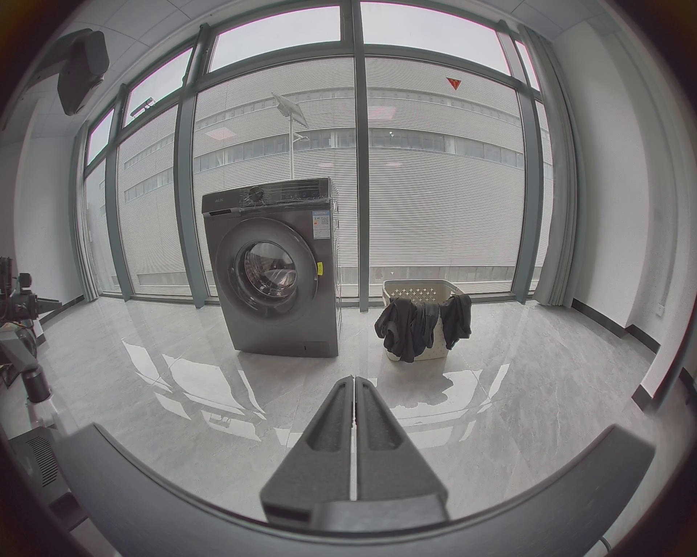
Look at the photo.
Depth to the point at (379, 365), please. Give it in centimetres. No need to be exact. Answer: Approximately 86 cm.
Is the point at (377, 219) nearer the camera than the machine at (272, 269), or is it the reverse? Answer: The machine at (272, 269) is the nearer one.
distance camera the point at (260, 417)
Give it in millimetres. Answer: Estimated at 576 mm.
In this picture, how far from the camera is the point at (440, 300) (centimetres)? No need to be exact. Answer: Roughly 99 cm from the viewpoint.
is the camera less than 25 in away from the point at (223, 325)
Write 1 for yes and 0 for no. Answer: 0
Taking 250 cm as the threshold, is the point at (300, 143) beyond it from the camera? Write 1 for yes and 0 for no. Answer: 0
